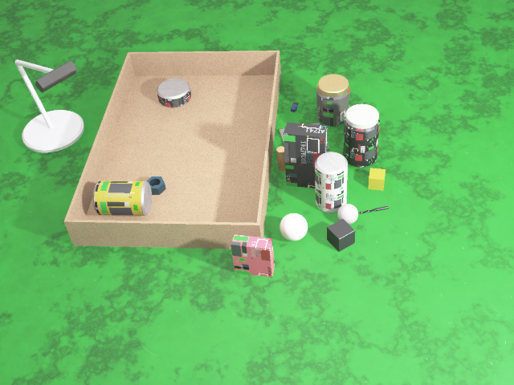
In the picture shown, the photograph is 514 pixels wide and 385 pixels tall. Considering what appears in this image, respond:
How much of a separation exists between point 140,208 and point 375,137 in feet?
1.735

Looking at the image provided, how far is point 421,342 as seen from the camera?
4.076ft

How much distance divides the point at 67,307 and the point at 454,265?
0.759 m

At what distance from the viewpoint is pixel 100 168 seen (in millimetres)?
1611

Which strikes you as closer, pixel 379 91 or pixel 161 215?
pixel 161 215

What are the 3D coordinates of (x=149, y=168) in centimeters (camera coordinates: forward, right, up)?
(161.2, -24.8, 5.5)

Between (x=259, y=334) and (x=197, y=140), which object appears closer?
(x=259, y=334)

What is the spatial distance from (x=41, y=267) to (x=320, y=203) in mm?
592

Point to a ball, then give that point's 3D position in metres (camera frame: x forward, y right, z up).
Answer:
[348, 213], at (1.422, 0.186, -0.043)

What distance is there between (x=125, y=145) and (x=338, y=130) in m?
0.513

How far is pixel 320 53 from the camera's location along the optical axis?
189.2cm

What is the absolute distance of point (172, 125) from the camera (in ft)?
5.632

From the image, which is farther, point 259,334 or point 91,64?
point 91,64

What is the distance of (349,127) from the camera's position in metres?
1.499

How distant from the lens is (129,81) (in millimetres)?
1826

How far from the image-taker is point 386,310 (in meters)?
1.296

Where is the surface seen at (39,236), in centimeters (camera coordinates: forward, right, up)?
(149.2, -46.6, -9.4)

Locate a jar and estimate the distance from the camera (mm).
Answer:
(332, 99), 1611 mm

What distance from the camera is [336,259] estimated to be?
1.389 metres
